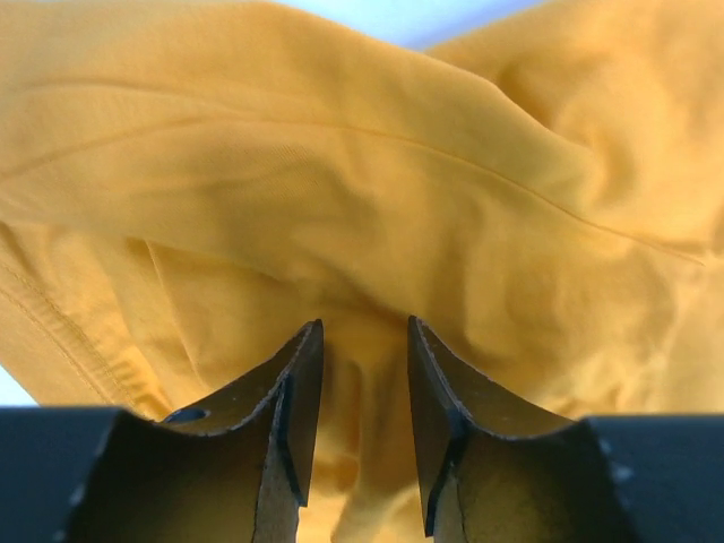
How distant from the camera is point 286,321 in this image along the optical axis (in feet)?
0.48

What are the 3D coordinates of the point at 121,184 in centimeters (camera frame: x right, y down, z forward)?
(-6.6, -2.4, 11.9)

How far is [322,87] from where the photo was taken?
0.12 m

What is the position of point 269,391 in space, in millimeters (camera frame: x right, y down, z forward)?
(-19, 23, 85)

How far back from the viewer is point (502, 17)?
123mm

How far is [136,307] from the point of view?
149mm

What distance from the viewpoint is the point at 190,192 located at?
0.404ft

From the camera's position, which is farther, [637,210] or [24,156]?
[637,210]

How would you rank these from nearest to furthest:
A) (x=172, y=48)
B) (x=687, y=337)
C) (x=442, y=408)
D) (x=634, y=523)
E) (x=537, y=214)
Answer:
(x=634, y=523) → (x=442, y=408) → (x=172, y=48) → (x=537, y=214) → (x=687, y=337)

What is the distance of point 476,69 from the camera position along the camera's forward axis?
0.12 m

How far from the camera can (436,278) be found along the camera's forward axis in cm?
14.1

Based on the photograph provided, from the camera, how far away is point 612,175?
13.3 centimetres

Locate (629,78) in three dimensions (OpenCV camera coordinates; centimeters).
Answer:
(7.5, -5.5, 12.5)

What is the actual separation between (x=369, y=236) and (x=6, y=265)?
120 mm

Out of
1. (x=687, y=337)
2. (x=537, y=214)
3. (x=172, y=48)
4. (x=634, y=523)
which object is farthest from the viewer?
(x=687, y=337)

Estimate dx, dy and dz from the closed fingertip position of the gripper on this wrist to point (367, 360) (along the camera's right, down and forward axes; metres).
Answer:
(0.001, 0.011, 0.001)

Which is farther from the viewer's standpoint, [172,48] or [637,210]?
[637,210]

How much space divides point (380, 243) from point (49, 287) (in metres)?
0.12

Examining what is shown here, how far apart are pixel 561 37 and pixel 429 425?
0.11 m

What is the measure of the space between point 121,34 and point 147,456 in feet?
0.38

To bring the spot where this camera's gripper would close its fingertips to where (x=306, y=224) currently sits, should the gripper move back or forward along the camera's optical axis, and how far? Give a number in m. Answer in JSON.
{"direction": "back", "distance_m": 0.018}

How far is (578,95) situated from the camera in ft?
0.41

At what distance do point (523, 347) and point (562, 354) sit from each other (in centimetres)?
1.3

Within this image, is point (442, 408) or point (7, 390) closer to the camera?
point (442, 408)

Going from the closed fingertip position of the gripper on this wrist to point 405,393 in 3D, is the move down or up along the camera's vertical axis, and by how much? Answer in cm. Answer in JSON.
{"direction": "down", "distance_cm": 2.3}

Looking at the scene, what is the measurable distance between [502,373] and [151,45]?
0.471ft

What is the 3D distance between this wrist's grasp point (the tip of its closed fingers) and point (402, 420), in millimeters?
36
